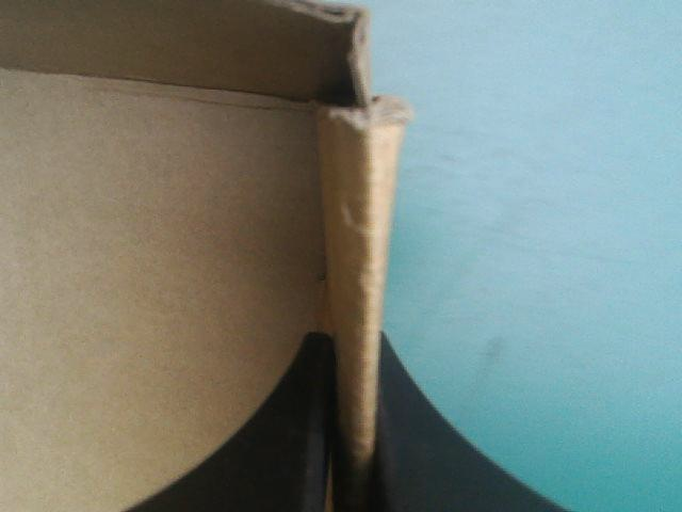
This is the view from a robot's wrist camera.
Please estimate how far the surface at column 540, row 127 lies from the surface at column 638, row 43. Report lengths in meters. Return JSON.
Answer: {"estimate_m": 0.045}
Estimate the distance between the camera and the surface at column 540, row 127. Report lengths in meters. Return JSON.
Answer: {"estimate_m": 0.194}
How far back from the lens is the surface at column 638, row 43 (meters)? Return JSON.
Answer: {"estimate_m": 0.191}
